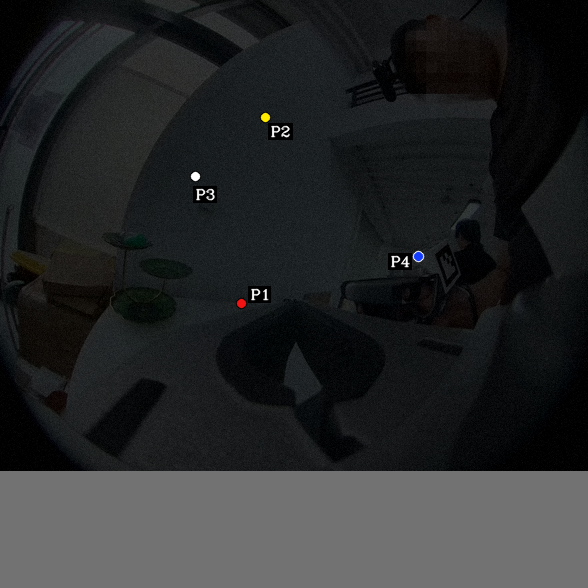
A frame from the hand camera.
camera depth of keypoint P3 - 60.1 centimeters.
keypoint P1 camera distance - 73.9 centimeters.
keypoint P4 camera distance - 18.2 centimeters.
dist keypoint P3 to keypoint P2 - 64.2 centimeters.
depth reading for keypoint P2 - 80.3 centimeters.
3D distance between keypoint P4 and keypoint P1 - 84.2 centimeters.
